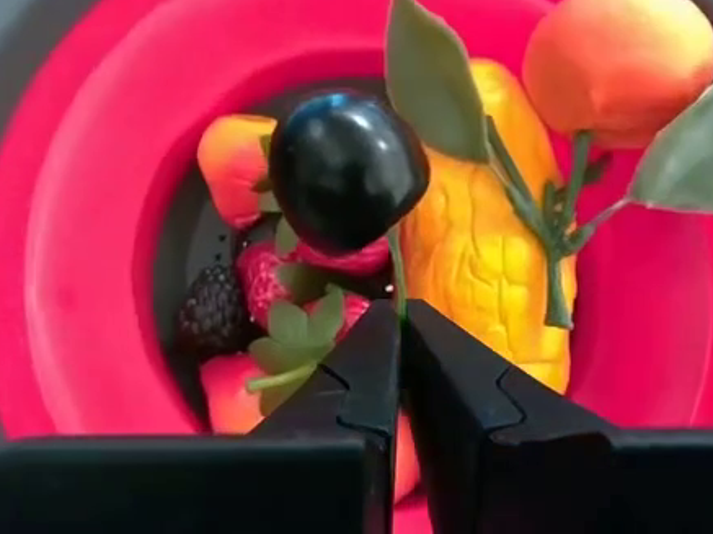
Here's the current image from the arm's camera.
Point to a dark purple plum. Format: JSON
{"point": [346, 167]}
Point to a yellow oblong fruit, then give the depth in mm. Format: JSON
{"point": [485, 257], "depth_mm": 129}
Point to a red bowl. Format: JSON
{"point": [85, 159]}
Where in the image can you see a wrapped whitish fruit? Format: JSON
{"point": null}
